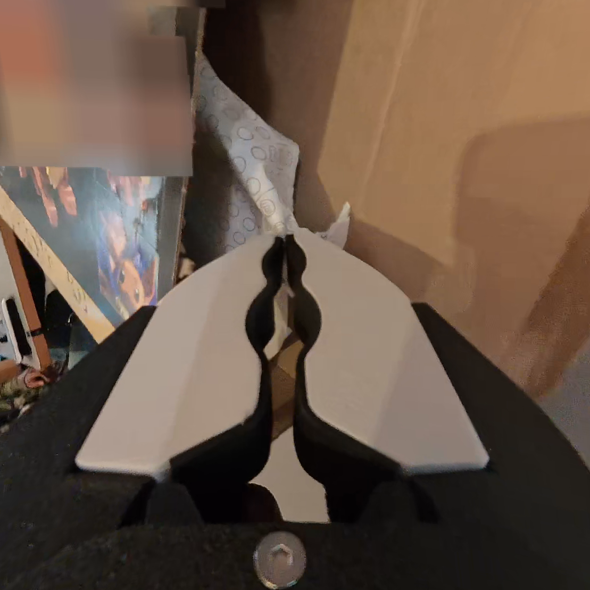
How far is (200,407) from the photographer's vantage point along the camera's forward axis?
0.074 meters

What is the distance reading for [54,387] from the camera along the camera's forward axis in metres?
0.076

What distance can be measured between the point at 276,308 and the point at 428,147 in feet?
0.263

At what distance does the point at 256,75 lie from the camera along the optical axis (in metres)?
0.192

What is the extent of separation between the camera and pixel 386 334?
88 mm

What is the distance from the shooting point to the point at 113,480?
6.4 cm

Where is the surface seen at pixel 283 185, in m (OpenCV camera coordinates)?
(-0.005, -0.042, 0.156)

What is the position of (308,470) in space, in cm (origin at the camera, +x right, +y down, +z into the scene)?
(0.2, 3.0, 7.9)

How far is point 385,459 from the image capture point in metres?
0.067

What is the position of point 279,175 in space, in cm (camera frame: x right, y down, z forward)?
(-0.6, -4.5, 15.4)

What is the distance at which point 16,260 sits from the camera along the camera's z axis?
1.208 metres

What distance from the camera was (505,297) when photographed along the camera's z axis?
0.456 feet

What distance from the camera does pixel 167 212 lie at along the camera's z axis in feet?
0.443
